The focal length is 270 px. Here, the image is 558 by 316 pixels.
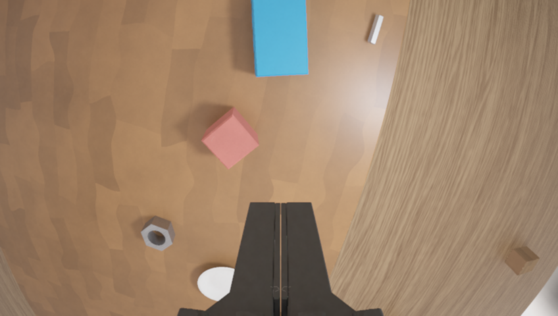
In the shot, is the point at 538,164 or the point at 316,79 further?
the point at 538,164

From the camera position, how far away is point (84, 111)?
266 mm

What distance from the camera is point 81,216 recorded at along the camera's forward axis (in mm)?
316

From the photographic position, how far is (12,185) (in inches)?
11.14

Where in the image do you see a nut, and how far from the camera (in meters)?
(156, 238), 0.332 meters

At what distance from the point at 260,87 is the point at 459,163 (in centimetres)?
135.3

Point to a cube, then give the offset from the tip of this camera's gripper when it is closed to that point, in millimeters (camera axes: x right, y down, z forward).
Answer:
[230,138], offset (-47, -45, 152)

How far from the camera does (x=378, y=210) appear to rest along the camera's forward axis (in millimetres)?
1256

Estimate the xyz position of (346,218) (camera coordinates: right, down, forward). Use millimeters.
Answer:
(93, 84, 364)

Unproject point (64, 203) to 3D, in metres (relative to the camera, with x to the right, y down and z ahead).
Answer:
(-0.308, 0.066, 0.306)

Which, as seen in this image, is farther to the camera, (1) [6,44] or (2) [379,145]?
(2) [379,145]

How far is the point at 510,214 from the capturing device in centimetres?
147.2

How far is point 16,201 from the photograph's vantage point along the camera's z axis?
29.2cm

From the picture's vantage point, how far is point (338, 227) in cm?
36.8

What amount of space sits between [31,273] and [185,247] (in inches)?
14.77

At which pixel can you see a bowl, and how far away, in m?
[216,282], 0.378 m

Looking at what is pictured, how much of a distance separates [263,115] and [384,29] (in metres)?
0.17

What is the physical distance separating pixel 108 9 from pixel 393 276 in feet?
5.80

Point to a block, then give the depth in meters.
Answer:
(279, 37), 0.240 meters

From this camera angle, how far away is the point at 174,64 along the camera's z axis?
264 mm

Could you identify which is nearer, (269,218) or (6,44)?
(269,218)
